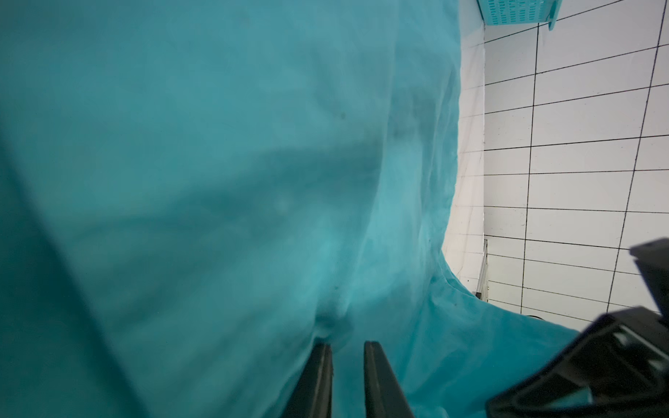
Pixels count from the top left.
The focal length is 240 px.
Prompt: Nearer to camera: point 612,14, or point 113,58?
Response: Point 113,58.

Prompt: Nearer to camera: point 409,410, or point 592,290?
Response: Point 409,410.

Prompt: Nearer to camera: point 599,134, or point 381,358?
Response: Point 381,358.

